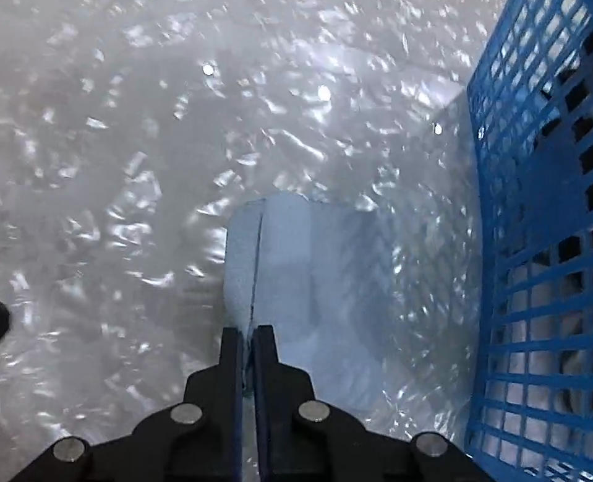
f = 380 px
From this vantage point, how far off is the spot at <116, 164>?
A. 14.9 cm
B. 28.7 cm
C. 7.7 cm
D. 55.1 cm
A
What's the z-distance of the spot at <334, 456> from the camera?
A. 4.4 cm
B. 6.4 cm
B
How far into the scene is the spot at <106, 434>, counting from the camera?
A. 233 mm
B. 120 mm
B
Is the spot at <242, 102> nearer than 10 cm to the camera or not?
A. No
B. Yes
A
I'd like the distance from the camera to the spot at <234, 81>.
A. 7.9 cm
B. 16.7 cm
B
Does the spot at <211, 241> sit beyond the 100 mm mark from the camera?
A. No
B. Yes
B
